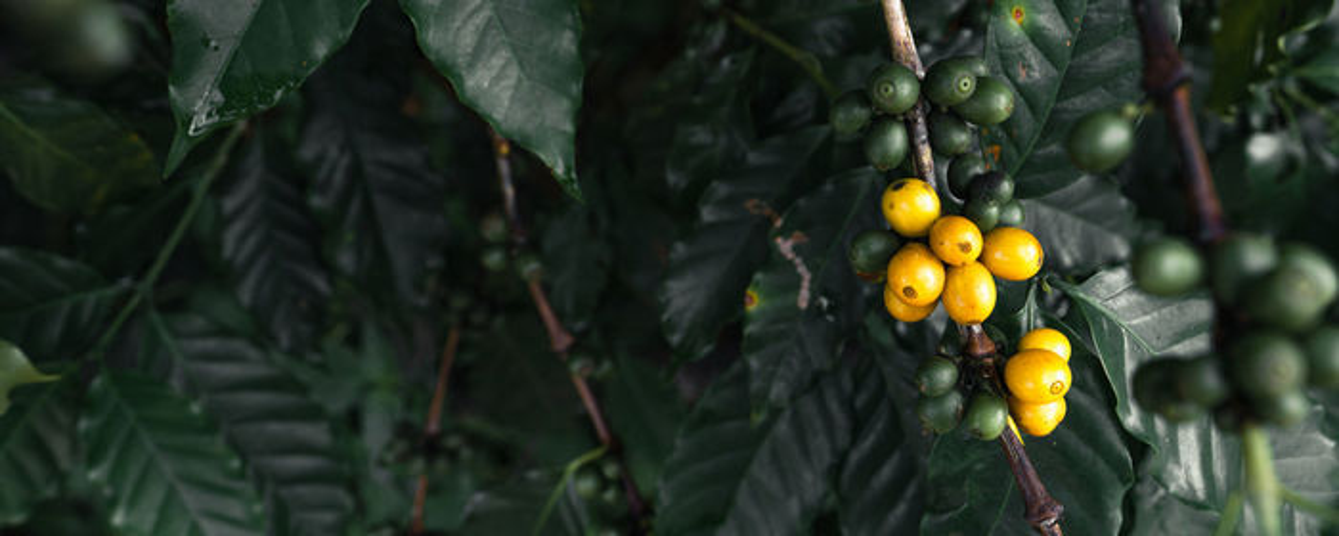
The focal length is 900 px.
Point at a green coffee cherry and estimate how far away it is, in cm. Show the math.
Pixel: (1286, 299)
Edges: (1246, 297), (1328, 303)
Size in the image = √((1328 − 1246)² + (303 − 297)²) = 82 px
Physical size ≈ 1.3 cm
Depth = focal length × physical size / size in the image = 900 × 1.3 / 82 = 14.3 cm
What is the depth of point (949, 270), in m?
0.213
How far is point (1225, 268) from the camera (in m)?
0.151
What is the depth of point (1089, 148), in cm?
17.2
